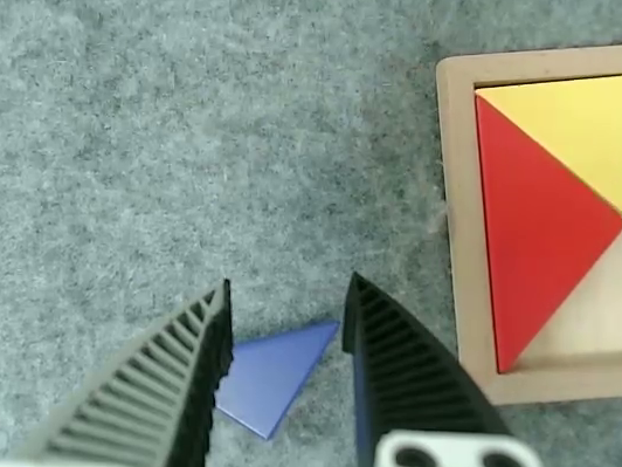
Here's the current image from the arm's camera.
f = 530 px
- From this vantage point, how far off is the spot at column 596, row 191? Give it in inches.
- Along the camera's viewing axis, the spot at column 596, row 191 is 7.0 in out.
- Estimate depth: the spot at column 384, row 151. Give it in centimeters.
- From where the picture was taken, the spot at column 384, row 151 is about 18.1 cm away.
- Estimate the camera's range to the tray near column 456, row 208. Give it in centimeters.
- The tray near column 456, row 208 is at a depth of 18.2 cm.
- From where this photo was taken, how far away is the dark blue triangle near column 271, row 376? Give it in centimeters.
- In camera coordinates, the dark blue triangle near column 271, row 376 has a depth of 17.5 cm.
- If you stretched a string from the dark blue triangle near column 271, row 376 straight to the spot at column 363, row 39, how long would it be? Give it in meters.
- As the crow flies, the dark blue triangle near column 271, row 376 to the spot at column 363, row 39 is 0.117 m.
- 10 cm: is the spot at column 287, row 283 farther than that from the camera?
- yes
